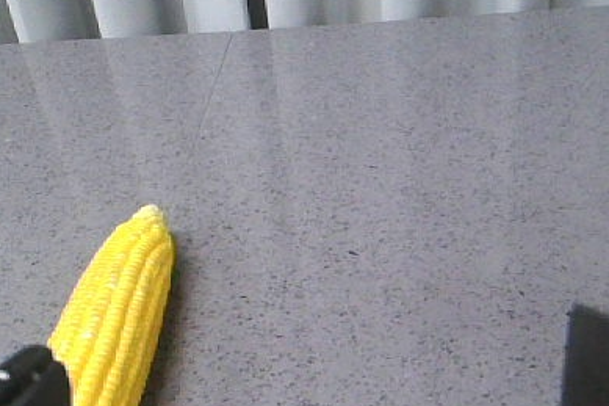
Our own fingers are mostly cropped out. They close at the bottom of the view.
fingertips → the corn: 25.8 centimeters
